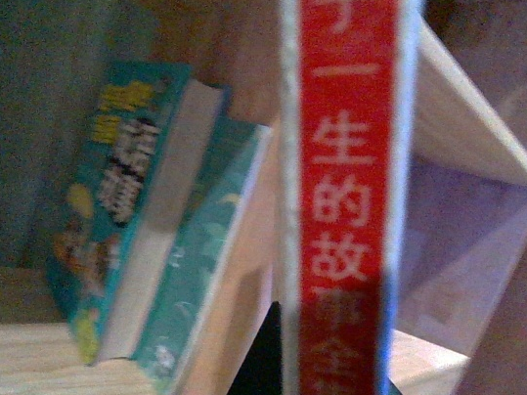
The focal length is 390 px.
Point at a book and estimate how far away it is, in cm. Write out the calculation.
Location: (190, 287)
Endpoints: (154, 385), (247, 123)
Apparent span = √((247 − 154)² + (385 − 123)²) = 278 px
True span ≈ 21.6 cm
Depth = focal length × true span / apparent span = 390 × 21.6 / 278 = 30.3 cm
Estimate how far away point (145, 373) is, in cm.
32.1
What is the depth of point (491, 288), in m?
0.679
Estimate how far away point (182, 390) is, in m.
0.300
